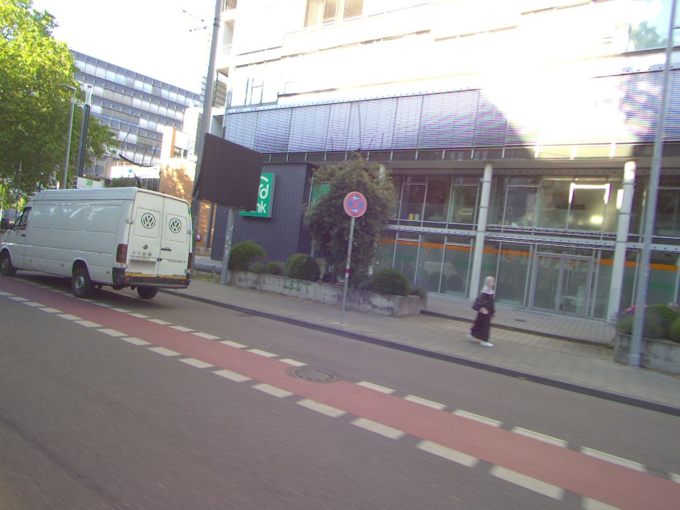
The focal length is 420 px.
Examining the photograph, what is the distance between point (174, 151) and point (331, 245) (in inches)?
2265

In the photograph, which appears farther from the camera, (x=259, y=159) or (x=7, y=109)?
(x=7, y=109)

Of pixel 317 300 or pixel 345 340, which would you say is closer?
pixel 345 340

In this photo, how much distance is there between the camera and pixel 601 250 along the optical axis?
1765 cm

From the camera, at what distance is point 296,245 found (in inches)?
969

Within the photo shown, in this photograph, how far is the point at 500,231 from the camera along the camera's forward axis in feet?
65.3

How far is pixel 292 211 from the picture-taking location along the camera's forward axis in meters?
24.9

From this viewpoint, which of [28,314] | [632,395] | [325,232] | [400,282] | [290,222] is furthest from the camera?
[290,222]

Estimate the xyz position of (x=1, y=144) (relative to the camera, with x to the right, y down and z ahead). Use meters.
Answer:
(-30.40, -9.57, 39.12)

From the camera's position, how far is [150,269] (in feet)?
30.7

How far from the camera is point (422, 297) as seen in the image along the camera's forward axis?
1374 centimetres

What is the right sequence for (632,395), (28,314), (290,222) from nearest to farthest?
1. (632,395)
2. (28,314)
3. (290,222)

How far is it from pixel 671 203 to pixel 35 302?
26188 millimetres

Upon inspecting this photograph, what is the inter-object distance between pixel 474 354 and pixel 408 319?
3794 mm

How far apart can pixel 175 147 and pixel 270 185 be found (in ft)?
128

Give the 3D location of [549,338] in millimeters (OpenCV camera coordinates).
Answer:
(5921, 2280, 11594)

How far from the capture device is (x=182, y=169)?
57.0 m

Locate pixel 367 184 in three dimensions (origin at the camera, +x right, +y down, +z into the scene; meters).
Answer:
(0.86, -2.08, 12.94)

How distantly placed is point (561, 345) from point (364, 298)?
559cm

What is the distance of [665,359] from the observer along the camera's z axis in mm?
8661

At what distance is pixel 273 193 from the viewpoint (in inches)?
1009

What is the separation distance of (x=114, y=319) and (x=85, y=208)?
3679 millimetres

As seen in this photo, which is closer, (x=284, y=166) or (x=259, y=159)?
(x=259, y=159)
